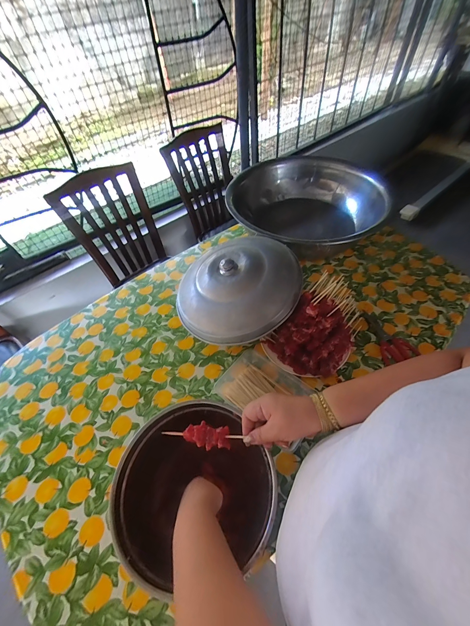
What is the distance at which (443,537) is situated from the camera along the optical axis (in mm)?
148

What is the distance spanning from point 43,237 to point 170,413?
1.344 m

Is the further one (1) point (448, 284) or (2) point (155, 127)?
(2) point (155, 127)

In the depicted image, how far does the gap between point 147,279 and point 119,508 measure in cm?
71.4

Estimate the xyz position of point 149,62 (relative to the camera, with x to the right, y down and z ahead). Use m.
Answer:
(-0.372, -1.099, 1.125)

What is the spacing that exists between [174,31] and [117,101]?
37.0cm

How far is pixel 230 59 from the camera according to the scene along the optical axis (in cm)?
132.7

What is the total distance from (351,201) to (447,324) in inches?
23.77

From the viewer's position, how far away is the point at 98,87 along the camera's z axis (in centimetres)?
109.5

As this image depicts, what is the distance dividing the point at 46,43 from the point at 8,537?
1507mm

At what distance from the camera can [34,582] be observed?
1.569ft

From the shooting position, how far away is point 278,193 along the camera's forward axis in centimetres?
120.8

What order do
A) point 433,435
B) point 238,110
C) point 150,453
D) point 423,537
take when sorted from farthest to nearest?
point 238,110 → point 150,453 → point 433,435 → point 423,537

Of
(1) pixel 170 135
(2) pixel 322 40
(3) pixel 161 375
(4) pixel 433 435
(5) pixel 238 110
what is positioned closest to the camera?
(4) pixel 433 435

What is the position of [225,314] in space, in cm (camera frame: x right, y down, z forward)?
(-2.3, 0.3, 64.8)

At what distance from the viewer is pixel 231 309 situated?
2.111 feet

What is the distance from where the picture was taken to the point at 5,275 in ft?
4.155

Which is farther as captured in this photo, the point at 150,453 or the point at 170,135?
the point at 170,135

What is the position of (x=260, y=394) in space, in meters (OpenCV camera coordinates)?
(0.064, 0.208, 0.655)

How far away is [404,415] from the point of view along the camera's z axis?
8.64 inches

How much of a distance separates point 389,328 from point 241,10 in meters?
1.559

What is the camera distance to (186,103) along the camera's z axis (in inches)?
53.52

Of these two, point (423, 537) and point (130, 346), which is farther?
point (130, 346)
